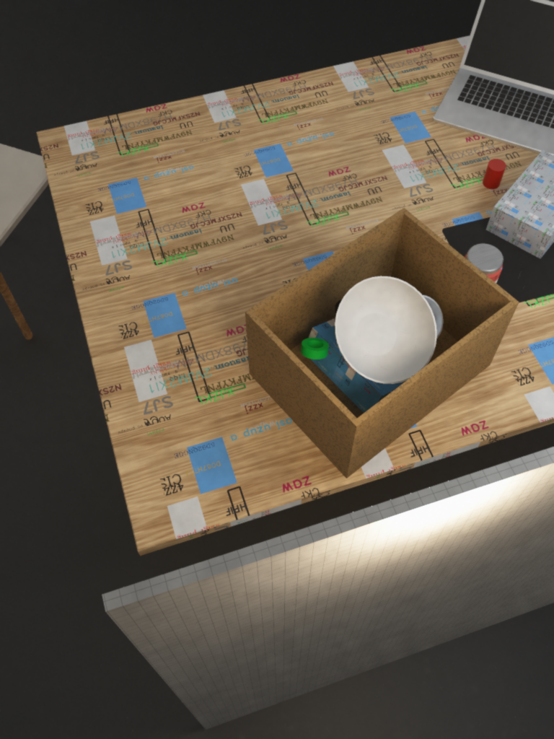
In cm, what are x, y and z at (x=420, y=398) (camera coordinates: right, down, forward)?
(26.4, 5.2, 136.5)

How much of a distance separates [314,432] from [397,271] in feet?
1.405

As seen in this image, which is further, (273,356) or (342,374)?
(342,374)

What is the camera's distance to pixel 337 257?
4.630ft

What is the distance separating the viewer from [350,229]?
173.6cm

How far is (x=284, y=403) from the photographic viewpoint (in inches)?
57.48

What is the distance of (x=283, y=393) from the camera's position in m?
1.433

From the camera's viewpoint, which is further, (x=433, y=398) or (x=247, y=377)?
(x=247, y=377)

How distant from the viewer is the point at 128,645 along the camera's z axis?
2.059m

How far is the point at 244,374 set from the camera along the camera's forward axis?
1533 millimetres

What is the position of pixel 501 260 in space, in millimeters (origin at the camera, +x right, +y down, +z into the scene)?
(463, -225, 1529)

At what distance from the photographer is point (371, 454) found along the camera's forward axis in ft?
4.621

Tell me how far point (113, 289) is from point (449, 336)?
73.9 cm

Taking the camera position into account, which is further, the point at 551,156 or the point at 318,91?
the point at 318,91

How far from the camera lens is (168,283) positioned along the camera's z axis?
1657mm

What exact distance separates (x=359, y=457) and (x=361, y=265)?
1.299 feet

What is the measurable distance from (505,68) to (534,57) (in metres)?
0.075
